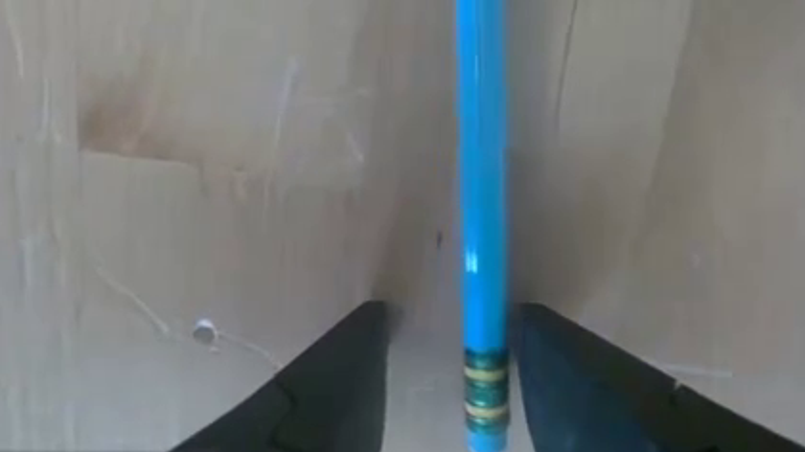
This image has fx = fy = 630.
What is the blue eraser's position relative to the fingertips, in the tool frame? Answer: right by 0.5 centimeters, then down by 1.3 centimeters, then back by 0.8 centimeters
